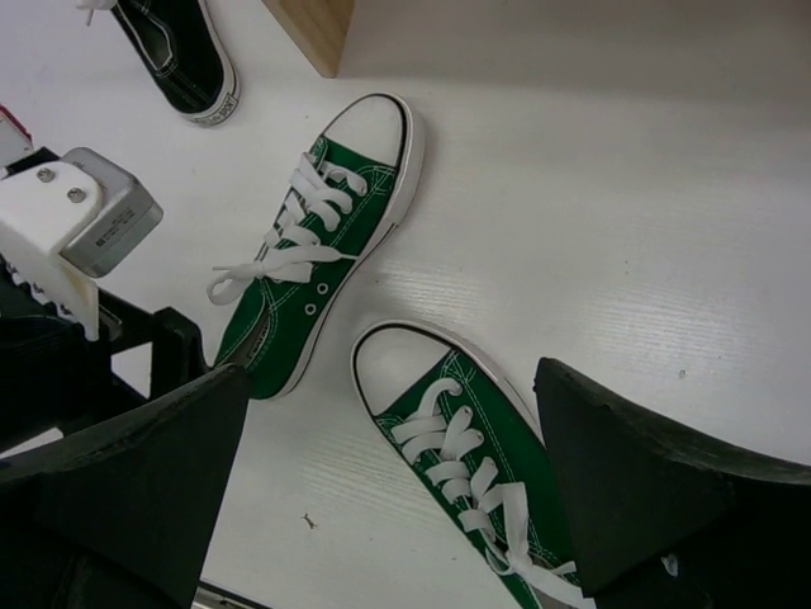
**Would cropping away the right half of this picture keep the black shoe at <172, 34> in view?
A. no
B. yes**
B.

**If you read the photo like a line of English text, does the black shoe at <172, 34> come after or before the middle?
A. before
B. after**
A.

